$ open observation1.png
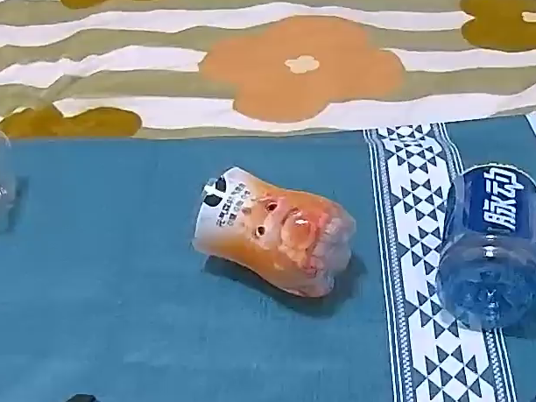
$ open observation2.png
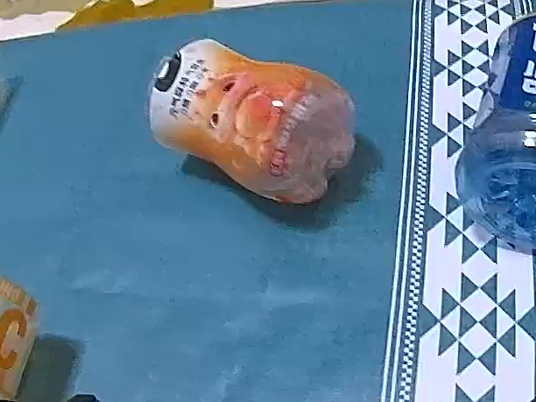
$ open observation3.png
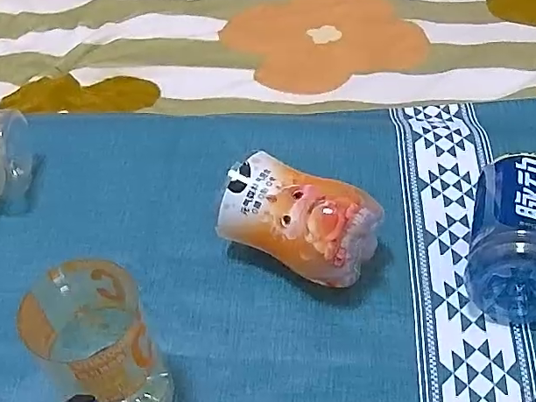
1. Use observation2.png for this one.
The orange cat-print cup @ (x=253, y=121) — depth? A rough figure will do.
26cm
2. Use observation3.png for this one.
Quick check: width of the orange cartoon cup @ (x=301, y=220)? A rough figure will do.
5cm
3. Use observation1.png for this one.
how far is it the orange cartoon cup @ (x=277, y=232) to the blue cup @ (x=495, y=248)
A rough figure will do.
12cm
